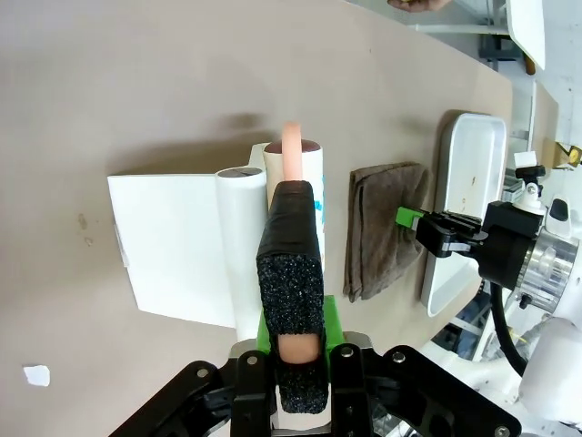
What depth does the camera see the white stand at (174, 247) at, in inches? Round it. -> 8
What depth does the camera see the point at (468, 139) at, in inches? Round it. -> 20
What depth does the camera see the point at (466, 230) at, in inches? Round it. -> 12
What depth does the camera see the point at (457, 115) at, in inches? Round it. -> 18
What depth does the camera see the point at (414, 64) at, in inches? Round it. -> 14
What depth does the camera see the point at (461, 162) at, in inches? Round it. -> 20
